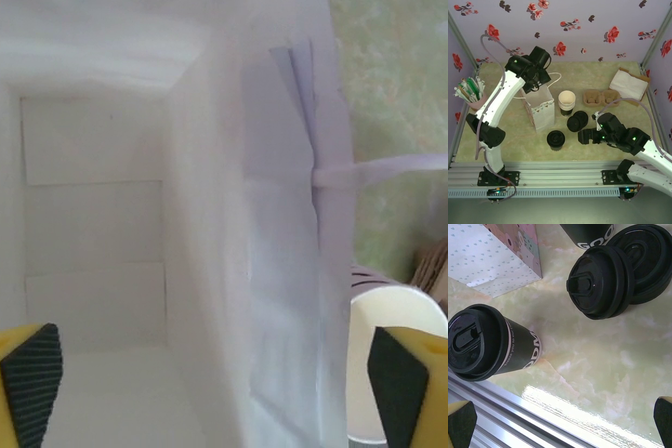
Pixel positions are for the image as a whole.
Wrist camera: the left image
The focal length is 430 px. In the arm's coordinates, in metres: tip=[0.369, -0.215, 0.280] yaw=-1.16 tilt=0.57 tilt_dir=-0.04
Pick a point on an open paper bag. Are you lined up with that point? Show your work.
Open paper bag: at (96, 210)
Where the gripper would land: (128, 222)
Gap right in the image ≈ -0.026 m
Gap up in the image ≈ 0.010 m
Image right, in the arm's axes = (cos(yaw), sin(yaw)) = (cos(-1.16), sin(-1.16)) = (0.399, -0.917)
Image up, in the arm's axes = (-sin(yaw), cos(yaw)) = (0.917, 0.399)
Move = gap right * image right + gap up * image up = -0.026 * (0.399, -0.917) + 0.010 * (0.917, 0.399) = (-0.001, 0.028) m
Goal = tip + move = (0.369, -0.215) + (-0.001, 0.028) = (0.368, -0.187) m
Distance to move = sqrt((-0.001)^2 + 0.028^2) = 0.028 m
Lined up (within 0.02 m)? 0.028 >= 0.02, so no
